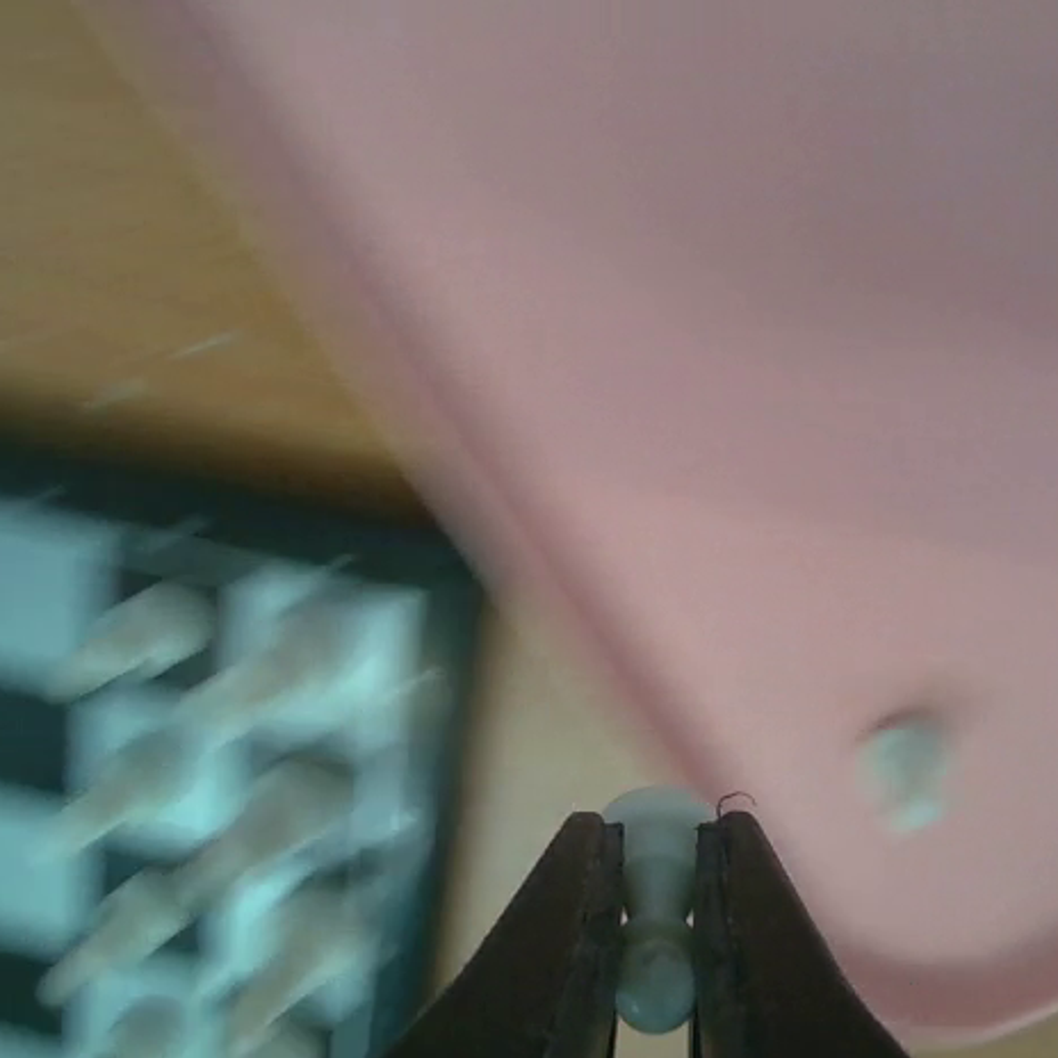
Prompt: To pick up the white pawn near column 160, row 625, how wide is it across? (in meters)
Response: 0.015

